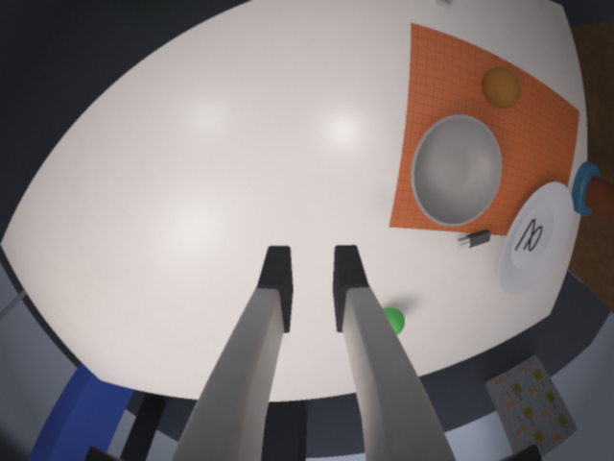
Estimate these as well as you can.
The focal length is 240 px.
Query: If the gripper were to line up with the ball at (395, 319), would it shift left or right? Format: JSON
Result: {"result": "right"}
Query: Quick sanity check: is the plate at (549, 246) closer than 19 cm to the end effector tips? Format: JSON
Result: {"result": false}
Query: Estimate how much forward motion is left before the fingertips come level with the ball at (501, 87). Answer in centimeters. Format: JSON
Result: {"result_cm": 10}
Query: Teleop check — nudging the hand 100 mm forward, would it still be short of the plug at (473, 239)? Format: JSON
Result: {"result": true}
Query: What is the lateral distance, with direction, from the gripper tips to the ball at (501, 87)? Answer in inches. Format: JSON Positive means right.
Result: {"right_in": 7}
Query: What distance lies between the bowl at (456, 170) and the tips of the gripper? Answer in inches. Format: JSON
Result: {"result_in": 8}
